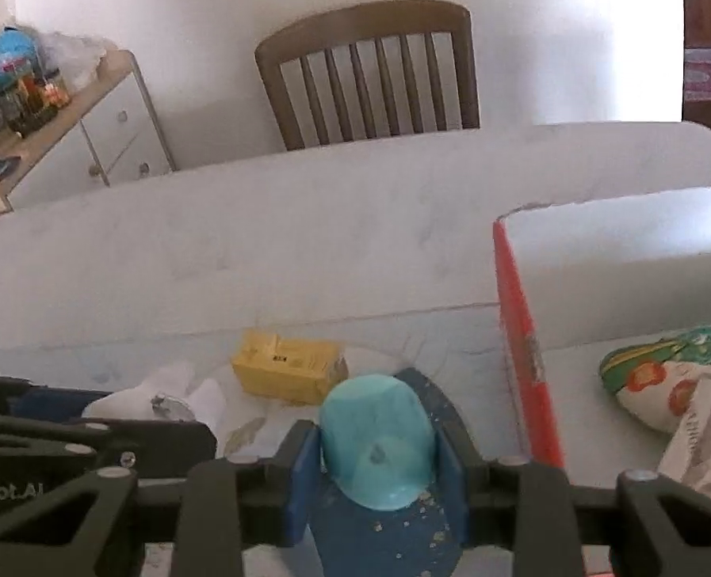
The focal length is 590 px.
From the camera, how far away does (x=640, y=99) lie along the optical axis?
1261 mm

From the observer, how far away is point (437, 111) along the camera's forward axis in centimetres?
125.7

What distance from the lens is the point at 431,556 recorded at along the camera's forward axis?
28.8cm

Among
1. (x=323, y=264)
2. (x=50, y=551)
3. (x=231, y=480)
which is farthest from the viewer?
(x=323, y=264)

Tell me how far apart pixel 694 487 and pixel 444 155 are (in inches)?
17.88

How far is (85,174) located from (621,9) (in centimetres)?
119.5

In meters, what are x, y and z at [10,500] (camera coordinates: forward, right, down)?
(0.113, -0.080, 0.048)

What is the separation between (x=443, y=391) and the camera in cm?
37.5

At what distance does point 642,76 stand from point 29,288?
1.32 meters

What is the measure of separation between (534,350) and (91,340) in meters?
0.41

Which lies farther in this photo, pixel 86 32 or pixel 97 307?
pixel 86 32

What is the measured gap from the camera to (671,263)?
33.1 cm

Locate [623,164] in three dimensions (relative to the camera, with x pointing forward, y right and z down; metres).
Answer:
(0.536, 0.265, -0.125)

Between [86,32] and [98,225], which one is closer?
[98,225]

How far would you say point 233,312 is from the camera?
0.49 meters

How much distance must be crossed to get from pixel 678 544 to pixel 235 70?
1384 millimetres

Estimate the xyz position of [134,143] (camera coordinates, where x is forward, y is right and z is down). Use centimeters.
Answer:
(125.3, -50.5, -33.0)

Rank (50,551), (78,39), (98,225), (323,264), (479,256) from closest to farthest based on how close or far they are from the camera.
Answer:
(50,551) → (479,256) → (323,264) → (98,225) → (78,39)

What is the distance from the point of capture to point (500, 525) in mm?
96

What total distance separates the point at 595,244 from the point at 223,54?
1165 millimetres

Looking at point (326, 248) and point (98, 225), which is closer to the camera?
point (326, 248)

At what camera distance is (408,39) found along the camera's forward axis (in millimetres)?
1175

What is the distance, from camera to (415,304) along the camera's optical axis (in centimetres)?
44.6
